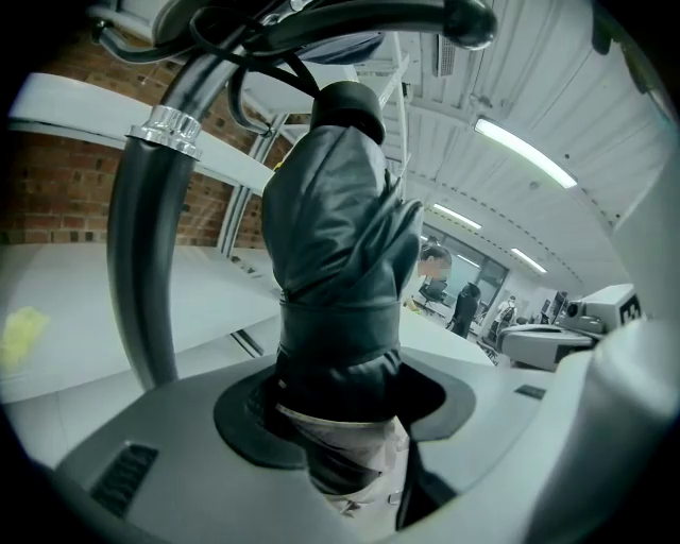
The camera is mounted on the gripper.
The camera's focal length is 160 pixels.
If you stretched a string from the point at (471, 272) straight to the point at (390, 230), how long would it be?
533.6 centimeters.
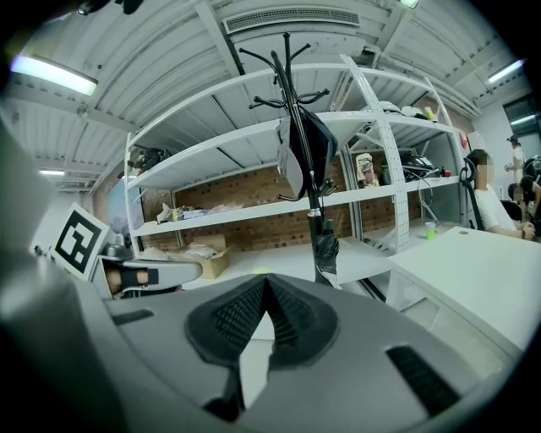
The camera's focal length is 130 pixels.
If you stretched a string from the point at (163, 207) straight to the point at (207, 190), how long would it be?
50.1 centimeters.
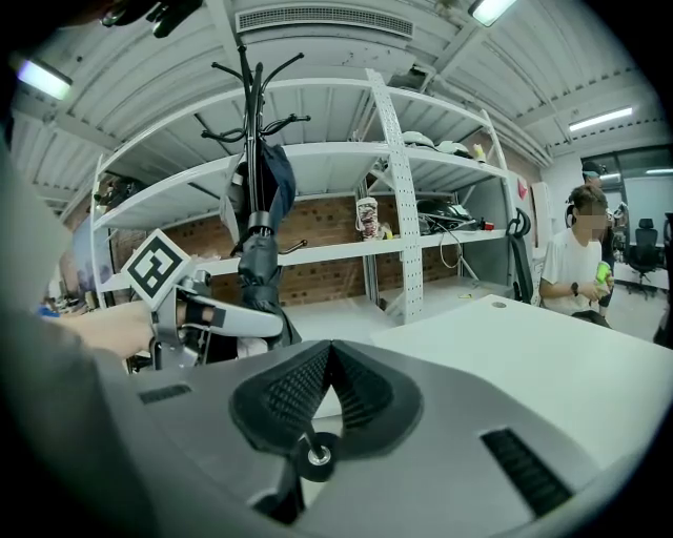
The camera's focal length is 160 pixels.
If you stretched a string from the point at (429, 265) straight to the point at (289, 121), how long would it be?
151.8 centimeters.
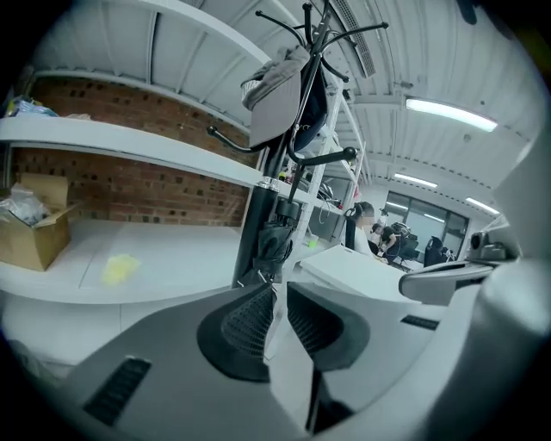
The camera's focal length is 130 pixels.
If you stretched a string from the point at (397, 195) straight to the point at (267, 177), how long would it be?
574.7 centimeters.
